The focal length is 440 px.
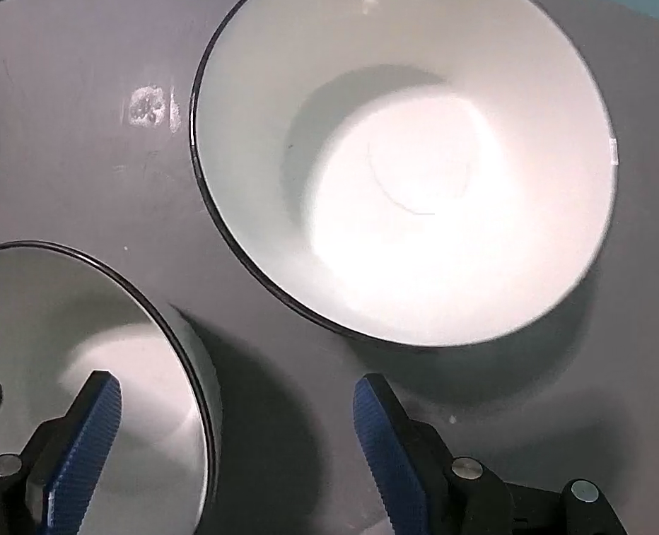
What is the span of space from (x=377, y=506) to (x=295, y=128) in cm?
13.6

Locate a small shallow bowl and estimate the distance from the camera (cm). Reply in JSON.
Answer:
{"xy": [42, 338], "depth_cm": 13.6}

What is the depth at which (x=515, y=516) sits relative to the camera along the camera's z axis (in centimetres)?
7.2

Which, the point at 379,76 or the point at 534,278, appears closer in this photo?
the point at 534,278

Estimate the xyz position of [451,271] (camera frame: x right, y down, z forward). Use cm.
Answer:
(3.9, 0.1, 13.7)

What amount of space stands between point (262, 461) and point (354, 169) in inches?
4.26

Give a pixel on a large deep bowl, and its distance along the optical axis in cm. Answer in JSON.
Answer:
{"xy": [403, 154], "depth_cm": 14.6}

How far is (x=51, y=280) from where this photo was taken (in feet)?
0.387

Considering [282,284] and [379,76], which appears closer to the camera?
[282,284]

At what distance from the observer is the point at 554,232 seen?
10.6 cm

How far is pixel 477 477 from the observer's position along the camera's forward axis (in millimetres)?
77

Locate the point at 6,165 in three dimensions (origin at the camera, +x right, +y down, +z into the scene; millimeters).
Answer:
(-145, -49, 156)

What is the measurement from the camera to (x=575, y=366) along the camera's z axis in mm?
147

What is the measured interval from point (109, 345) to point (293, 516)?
0.313ft

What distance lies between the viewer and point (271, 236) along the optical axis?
11.7 cm

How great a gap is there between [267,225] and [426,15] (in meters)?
0.083

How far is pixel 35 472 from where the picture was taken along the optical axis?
0.060 meters

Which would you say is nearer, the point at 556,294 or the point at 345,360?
the point at 556,294

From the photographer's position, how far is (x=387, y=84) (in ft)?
0.473
